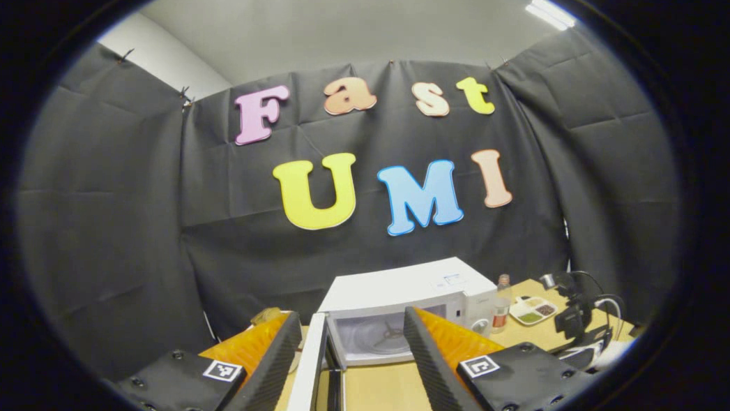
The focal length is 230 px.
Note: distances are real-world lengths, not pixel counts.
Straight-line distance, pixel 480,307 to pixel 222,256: 95 cm.
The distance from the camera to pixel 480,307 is 42 cm.
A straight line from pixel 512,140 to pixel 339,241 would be 112 cm long.
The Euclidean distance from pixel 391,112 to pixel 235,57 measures 227 cm.
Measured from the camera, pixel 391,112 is 99 cm away.
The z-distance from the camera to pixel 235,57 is 170 cm.
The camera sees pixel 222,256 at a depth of 78 cm.
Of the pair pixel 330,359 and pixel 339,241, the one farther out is pixel 339,241.
